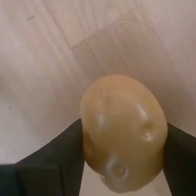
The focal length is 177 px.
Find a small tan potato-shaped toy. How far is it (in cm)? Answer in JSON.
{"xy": [123, 130], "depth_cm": 7.9}
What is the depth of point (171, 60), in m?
0.102
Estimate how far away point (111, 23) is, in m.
0.100
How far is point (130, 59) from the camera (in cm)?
10.4
